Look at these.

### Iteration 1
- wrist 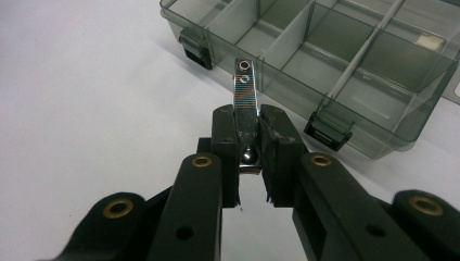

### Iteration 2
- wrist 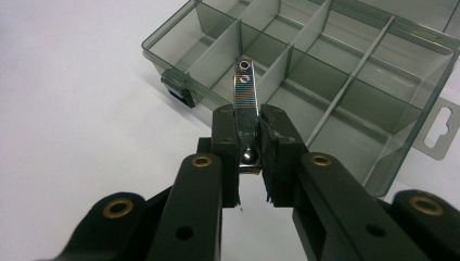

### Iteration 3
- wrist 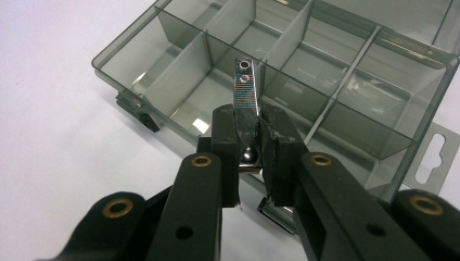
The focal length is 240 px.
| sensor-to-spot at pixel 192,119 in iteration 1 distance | 0.187 meters |
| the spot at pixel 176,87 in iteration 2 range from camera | 0.178 meters |
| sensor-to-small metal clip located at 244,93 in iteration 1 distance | 0.124 meters |
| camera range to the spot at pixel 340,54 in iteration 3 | 0.192 meters |
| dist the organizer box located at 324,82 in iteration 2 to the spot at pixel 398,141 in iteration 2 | 0.063 meters |
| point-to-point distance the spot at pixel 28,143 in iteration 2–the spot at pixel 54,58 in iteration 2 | 0.096 meters |
